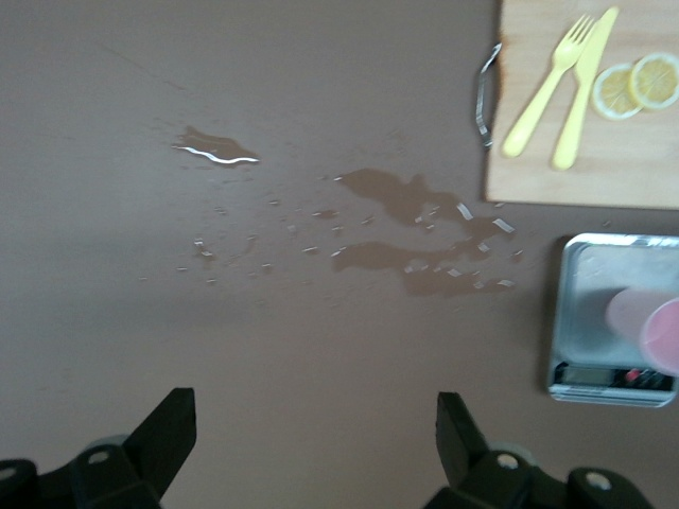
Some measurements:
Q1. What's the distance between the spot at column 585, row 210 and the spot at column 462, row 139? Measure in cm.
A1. 16.9

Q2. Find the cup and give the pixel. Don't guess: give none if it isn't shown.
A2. column 649, row 330

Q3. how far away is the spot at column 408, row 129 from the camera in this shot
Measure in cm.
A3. 48.8

